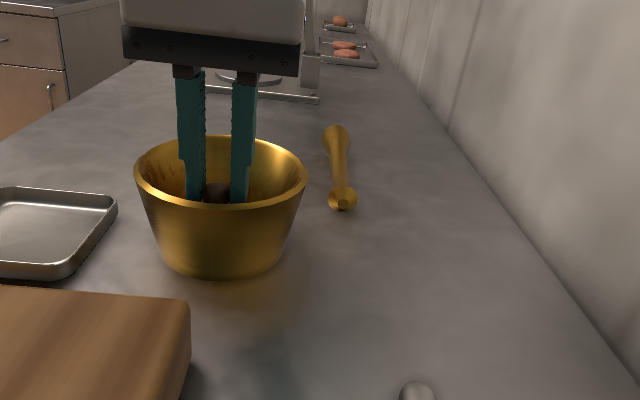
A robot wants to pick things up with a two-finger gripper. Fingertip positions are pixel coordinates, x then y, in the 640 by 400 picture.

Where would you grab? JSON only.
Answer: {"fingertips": [[309, 205], [372, 207]]}

